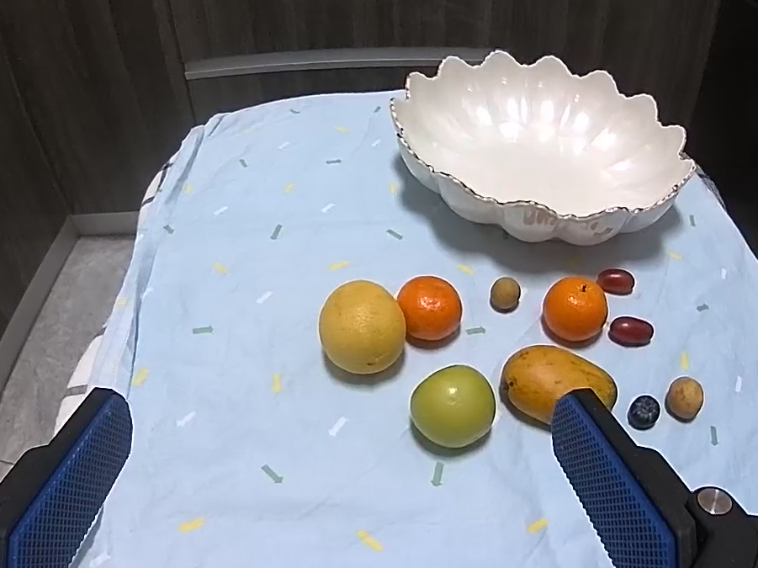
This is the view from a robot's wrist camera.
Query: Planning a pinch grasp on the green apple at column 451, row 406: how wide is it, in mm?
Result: 49 millimetres or so.
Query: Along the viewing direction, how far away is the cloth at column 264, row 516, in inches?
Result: Maybe 10.1 inches.
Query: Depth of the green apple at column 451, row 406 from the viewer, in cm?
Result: 26.3 centimetres from the camera.
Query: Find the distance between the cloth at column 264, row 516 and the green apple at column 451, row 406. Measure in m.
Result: It comes to 0.120 metres.
